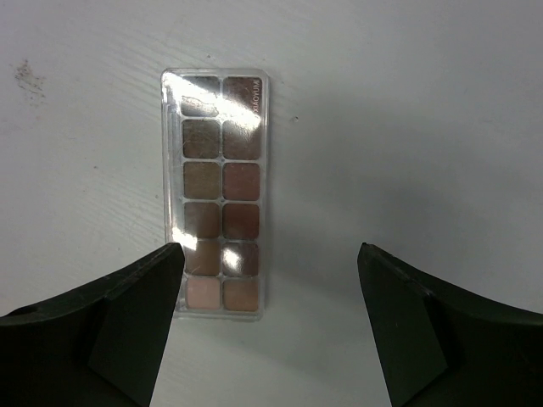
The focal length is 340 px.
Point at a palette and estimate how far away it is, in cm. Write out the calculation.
Position in the image: (214, 108)
Edges: (212, 316), (215, 69)
Apparent span = √((215 - 212)² + (316 - 69)²) = 247 px
Actual span ≈ 13.3 cm
Depth = focal length × actual span / apparent span = 340 × 13.3 / 247 = 18.3 cm
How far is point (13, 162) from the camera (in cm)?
18.0
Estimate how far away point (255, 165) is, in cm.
17.2
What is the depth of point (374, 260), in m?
0.122
